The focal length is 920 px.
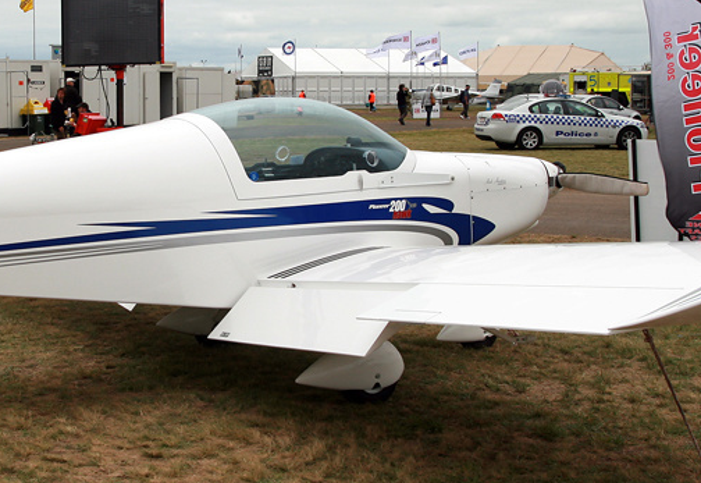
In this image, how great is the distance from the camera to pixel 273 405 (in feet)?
19.0

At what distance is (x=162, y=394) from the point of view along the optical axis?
5.90m

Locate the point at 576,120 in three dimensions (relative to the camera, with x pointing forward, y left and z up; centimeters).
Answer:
(2670, -624, 341)

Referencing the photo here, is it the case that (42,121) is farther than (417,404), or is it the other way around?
(42,121)

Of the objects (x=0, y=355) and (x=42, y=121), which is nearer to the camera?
(x=0, y=355)

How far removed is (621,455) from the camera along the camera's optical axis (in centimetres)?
526

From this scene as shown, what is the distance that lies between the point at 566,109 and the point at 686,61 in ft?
66.6

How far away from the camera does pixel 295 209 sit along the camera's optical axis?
6162mm

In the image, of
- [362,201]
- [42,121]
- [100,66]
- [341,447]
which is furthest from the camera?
[42,121]

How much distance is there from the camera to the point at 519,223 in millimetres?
7478

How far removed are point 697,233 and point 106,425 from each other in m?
4.37

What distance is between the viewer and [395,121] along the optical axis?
44327 mm

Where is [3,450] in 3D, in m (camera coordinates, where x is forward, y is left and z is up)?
(4.76, 1.85, -1.12)

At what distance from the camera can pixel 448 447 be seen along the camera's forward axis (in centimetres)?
526

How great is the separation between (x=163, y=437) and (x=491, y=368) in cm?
269

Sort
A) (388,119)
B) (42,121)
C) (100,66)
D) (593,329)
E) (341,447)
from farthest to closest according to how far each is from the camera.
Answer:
(388,119) > (42,121) > (100,66) > (341,447) > (593,329)

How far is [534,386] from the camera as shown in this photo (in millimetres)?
6456

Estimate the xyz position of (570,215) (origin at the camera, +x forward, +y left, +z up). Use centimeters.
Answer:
(1398, -318, 40)

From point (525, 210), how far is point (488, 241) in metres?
0.42

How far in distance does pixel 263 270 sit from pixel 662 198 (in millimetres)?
3098

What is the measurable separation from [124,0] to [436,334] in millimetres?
11953

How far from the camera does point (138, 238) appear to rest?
18.4 feet

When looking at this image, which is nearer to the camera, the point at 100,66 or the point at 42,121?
the point at 100,66
